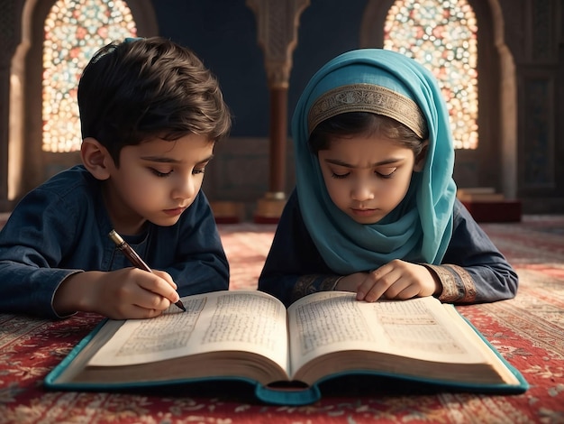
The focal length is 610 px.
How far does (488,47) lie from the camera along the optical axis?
8.40 m

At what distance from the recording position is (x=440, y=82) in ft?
27.5

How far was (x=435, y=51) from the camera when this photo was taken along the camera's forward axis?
843 centimetres

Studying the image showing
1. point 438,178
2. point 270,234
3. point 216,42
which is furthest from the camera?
point 216,42

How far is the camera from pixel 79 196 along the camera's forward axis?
1.58 metres

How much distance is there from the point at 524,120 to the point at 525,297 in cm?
673

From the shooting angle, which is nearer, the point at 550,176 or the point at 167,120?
the point at 167,120

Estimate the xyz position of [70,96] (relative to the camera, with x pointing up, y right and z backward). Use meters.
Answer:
(1.56, -2.84, -8.23)

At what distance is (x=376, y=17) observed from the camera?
26.8 ft

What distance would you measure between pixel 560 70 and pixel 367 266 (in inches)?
308

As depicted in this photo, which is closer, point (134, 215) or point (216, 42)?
point (134, 215)

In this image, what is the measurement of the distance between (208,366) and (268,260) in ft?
2.78

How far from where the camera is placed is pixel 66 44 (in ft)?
26.8

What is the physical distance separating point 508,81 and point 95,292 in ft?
26.0

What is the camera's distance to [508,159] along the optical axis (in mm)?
8227

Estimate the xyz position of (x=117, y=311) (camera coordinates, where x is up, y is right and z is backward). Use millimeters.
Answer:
(-199, -328, -1221)

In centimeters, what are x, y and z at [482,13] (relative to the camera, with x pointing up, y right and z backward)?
(270, 274, -834)

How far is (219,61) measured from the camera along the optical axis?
26.0 feet

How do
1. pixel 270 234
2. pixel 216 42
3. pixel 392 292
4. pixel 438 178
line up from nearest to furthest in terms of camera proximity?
pixel 392 292
pixel 438 178
pixel 270 234
pixel 216 42

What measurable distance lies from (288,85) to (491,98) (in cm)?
284

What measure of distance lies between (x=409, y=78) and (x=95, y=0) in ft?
25.1

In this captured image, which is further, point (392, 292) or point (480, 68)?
point (480, 68)

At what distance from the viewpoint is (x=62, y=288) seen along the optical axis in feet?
4.49
